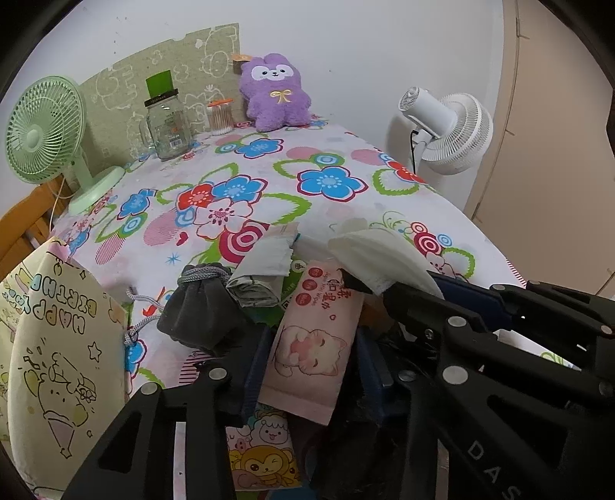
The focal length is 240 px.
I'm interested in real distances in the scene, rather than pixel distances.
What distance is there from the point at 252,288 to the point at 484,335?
108 mm

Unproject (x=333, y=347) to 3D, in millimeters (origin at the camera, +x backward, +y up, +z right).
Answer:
(-109, -38, 11)

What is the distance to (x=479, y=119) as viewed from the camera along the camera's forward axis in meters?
0.40

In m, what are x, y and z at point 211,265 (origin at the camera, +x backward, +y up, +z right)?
(-0.142, 0.002, -0.063)

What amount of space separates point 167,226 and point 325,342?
0.727 ft

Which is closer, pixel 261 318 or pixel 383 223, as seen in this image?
pixel 261 318

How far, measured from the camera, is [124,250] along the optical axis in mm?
211

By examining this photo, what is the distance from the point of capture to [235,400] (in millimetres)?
67

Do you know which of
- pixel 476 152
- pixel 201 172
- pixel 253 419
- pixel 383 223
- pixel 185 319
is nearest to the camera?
pixel 253 419

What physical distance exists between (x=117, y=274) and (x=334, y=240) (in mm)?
229

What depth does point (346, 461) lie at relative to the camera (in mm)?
78

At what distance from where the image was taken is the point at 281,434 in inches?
3.55

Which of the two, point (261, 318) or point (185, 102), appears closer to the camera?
point (261, 318)

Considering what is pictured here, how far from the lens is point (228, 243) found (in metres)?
0.20

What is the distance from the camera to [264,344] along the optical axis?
101 millimetres

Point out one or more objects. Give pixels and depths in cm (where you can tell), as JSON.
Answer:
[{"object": "dark drawstring pouch", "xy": [200, 312], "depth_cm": 12.5}, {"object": "yellow birthday bag", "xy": [58, 346]}, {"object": "glass jar", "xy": [167, 123]}, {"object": "table", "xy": [346, 215]}, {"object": "grey folded cloth", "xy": [261, 277], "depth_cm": 12.1}, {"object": "purple plush", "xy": [275, 92], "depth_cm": 37.4}]

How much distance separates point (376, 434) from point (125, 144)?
70.5cm

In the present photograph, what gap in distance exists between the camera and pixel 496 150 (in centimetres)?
73.7
